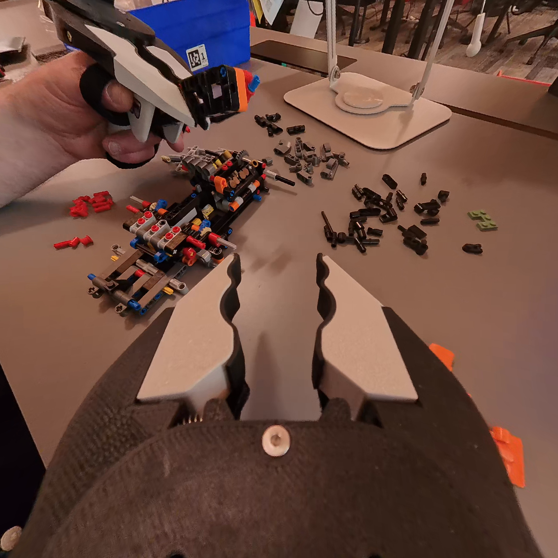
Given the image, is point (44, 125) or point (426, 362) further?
point (44, 125)

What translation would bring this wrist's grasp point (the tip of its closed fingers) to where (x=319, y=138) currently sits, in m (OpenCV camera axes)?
(0.056, -0.181, 0.174)

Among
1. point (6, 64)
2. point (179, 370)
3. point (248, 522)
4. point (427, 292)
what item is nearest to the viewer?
point (248, 522)

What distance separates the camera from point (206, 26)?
1.334ft

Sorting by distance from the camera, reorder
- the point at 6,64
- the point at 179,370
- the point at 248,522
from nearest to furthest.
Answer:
the point at 248,522, the point at 179,370, the point at 6,64

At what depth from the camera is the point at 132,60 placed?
0.168 m

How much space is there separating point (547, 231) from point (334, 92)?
359 mm

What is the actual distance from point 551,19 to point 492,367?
5.464m

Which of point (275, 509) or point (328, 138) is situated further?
point (328, 138)

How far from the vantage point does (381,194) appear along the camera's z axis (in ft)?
0.853

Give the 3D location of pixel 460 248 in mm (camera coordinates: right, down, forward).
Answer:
(167, -28, 216)

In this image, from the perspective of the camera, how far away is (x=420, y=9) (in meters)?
3.330

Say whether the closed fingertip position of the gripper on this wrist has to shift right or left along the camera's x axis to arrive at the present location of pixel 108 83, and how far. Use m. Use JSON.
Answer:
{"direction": "left", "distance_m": 0.132}

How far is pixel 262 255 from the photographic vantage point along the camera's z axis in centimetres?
22.1

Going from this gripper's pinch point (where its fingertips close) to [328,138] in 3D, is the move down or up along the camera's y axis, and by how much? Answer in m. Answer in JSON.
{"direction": "up", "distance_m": 0.180}

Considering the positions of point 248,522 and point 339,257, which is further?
point 339,257

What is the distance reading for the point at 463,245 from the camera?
217 millimetres

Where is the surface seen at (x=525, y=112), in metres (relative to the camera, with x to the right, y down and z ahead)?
(0.362, -0.245, 0.344)

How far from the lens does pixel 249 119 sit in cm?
36.3

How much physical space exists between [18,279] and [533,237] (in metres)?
0.479

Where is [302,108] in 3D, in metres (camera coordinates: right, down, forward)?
(0.038, -0.268, 0.368)

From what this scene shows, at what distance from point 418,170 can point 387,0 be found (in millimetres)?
4658

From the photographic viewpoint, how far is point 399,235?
0.745 ft

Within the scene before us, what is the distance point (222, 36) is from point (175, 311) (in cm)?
58.4

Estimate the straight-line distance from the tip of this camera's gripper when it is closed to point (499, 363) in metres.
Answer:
0.169

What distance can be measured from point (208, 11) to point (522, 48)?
4.145 meters

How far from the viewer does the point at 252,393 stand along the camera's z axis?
6.22 inches
